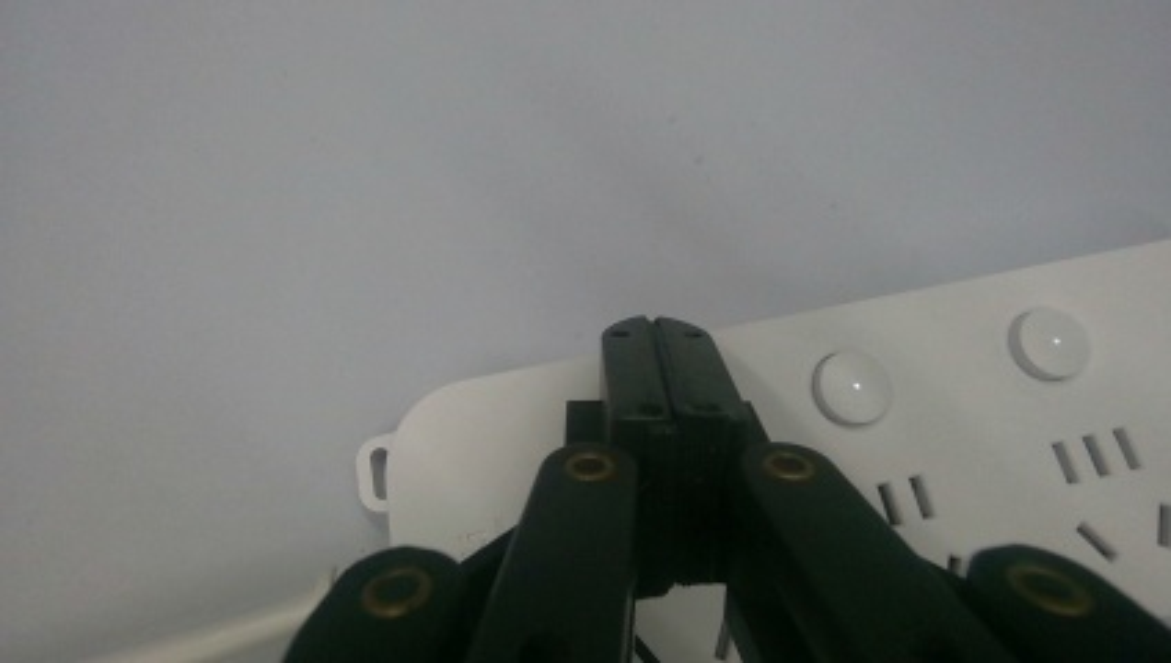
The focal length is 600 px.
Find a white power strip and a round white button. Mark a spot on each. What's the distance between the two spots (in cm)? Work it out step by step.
White power strip: at (981, 407), depth ≈ 11.4 cm
Round white button: at (852, 382), depth ≈ 11.4 cm
Difference in the image plane ≈ 2.6 cm
Depth difference = 11.4 - 11.4 = 0.0 cm
Total distance = √(difference in the image plane² + depth difference²) = √(2.6² + 0.0²) = 2.6 cm
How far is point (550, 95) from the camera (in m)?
0.169
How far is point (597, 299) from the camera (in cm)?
15.2
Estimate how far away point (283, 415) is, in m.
0.140
